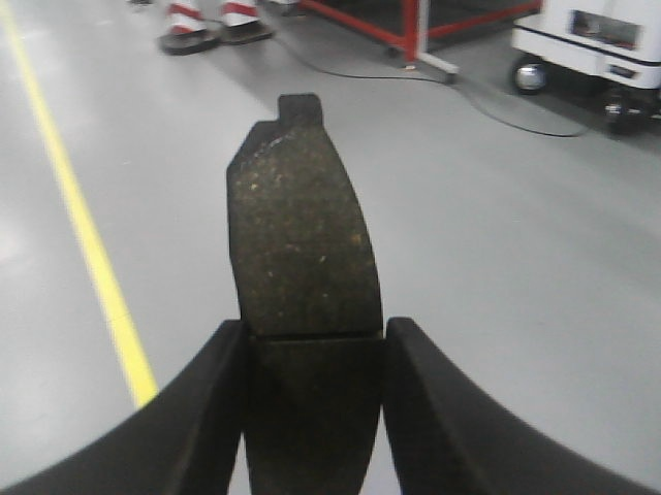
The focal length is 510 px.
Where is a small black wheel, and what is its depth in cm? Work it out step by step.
Pixel: (529, 76)
Edges: (529, 54), (529, 94)
Size in pixels = 94 - 54 = 40 px
Real size ≈ 18.5 cm
Distance from the camera = focal length × real size / size in pixels = 510 × 18.5 / 40 = 235.9 cm
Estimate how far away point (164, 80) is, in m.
2.92
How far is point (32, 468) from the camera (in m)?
1.16
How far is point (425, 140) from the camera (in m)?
2.21
